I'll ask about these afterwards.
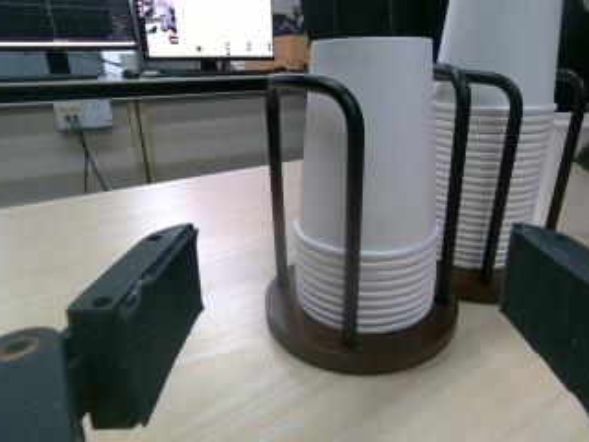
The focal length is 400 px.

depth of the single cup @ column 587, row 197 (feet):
1.0
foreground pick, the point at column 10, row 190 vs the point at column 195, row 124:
point at column 10, row 190
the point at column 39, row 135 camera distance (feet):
4.5
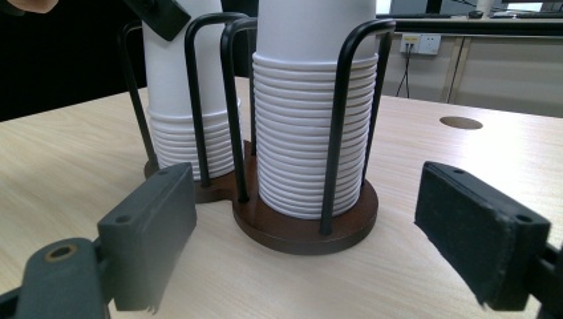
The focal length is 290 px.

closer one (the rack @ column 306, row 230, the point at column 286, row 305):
point at column 286, row 305
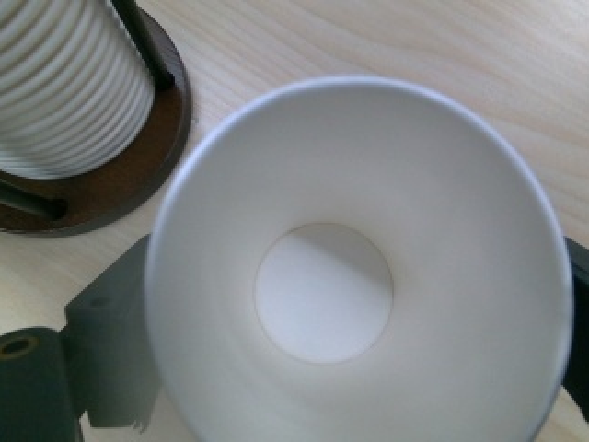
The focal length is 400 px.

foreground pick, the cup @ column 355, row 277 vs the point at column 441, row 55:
cup @ column 355, row 277
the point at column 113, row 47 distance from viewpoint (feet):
0.4
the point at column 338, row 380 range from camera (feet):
0.3
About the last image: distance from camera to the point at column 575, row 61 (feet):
0.6
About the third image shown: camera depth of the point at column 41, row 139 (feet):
0.4
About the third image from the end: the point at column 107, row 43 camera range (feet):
5.5
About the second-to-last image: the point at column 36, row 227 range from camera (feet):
0.7
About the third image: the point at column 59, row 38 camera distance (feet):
0.3
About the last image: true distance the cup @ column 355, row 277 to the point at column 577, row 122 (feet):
0.4
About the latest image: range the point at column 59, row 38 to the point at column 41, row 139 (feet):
0.1
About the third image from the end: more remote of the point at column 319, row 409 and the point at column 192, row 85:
point at column 192, row 85
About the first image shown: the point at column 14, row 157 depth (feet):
4.4
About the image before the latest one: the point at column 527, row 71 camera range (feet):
4.0
